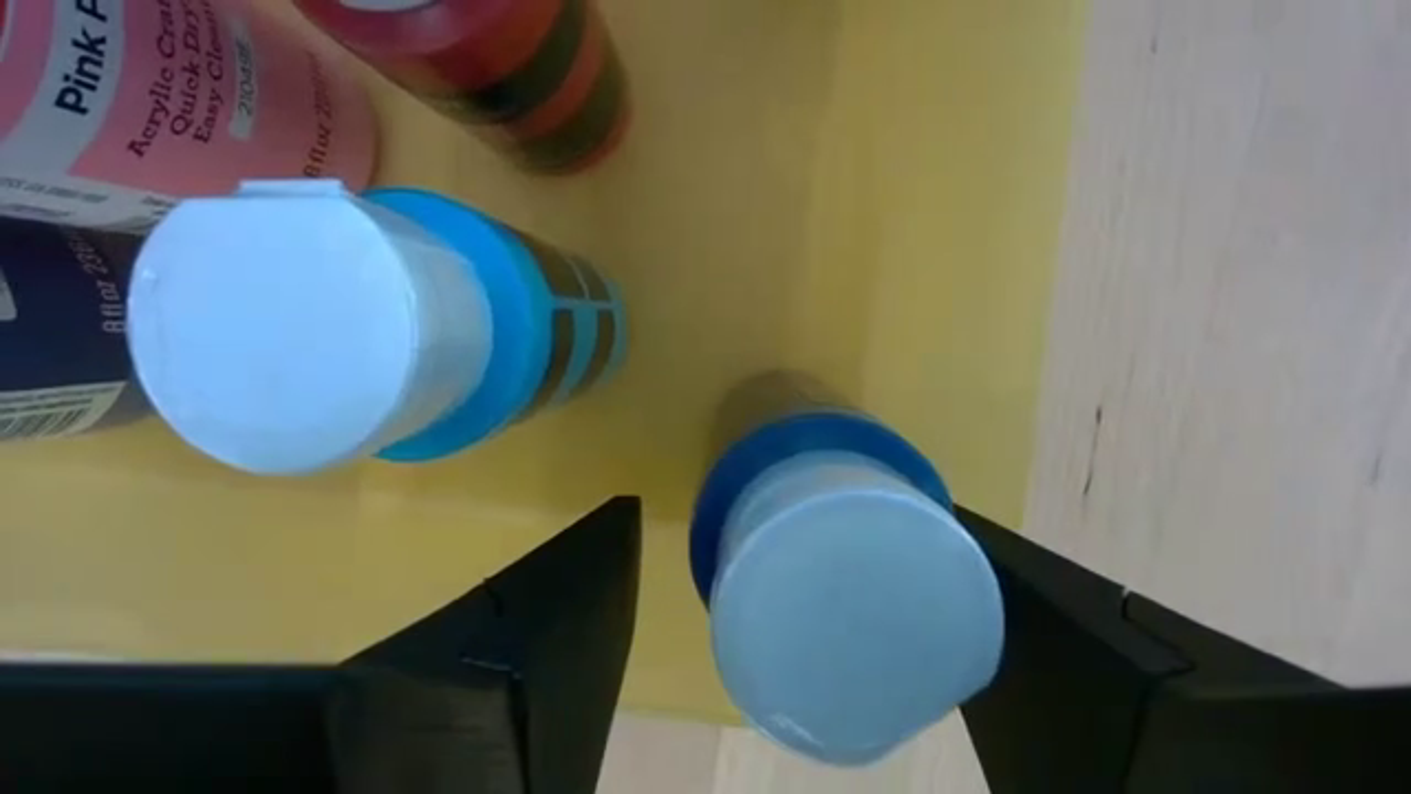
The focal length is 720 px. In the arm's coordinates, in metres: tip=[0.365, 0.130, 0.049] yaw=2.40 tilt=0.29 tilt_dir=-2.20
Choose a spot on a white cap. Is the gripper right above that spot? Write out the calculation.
White cap: at (311, 309)
Where the gripper would land: (778, 528)
Offset right in the picture ≈ -0.043 m
Offset up in the picture ≈ 0.030 m
Picture right, in the arm's axes = (cos(yaw), sin(yaw)) = (cos(2.40), sin(2.40)) = (-0.737, 0.675)
Picture up, in the arm's axes = (-sin(yaw), cos(yaw)) = (-0.675, -0.737)
Move = offset right * picture right + offset up * picture up = -0.043 * (-0.737, 0.675) + 0.030 * (-0.675, -0.737) = (0.011, -0.051) m
Goal = tip + move = (0.365, 0.130) + (0.011, -0.051) = (0.376, 0.079) m
Distance to move = sqrt(0.011^2 + (-0.051)^2) = 0.052 m
Lined up (within 0.02 m)? 0.052 >= 0.02, so no
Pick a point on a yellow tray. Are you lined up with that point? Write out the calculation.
Yellow tray: at (816, 217)
Where the gripper would land: (778, 528)
Offset right in the picture ≈ 0.012 m
Offset up in the picture ≈ 0.057 m
Picture right, in the arm's axes = (cos(yaw), sin(yaw)) = (cos(2.40), sin(2.40)) = (-0.737, 0.675)
Picture up, in the arm's axes = (-sin(yaw), cos(yaw)) = (-0.675, -0.737)
Move = offset right * picture right + offset up * picture up = 0.012 * (-0.737, 0.675) + 0.057 * (-0.675, -0.737) = (-0.047, -0.034) m
Goal = tip + move = (0.365, 0.130) + (-0.047, -0.034) = (0.318, 0.096) m
Distance to move = sqrt((-0.047)^2 + (-0.034)^2) = 0.058 m
Lined up (within 0.02 m)? 0.058 >= 0.02, so no
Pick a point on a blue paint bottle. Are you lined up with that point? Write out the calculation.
Blue paint bottle: at (71, 393)
Where the gripper would land: (778, 528)
Offset right in the picture ≈ -0.134 m
Offset up in the picture ≈ 0.020 m
Picture right, in the arm's axes = (cos(yaw), sin(yaw)) = (cos(2.40), sin(2.40)) = (-0.737, 0.675)
Picture up, in the arm's axes = (-sin(yaw), cos(yaw)) = (-0.675, -0.737)
Move = offset right * picture right + offset up * picture up = -0.134 * (-0.737, 0.675) + 0.020 * (-0.675, -0.737) = (0.085, -0.105) m
Goal = tip + move = (0.365, 0.130) + (0.085, -0.105) = (0.450, 0.025) m
Distance to move = sqrt(0.085^2 + (-0.105)^2) = 0.135 m
Lined up (within 0.02 m)? 0.135 >= 0.02, so no
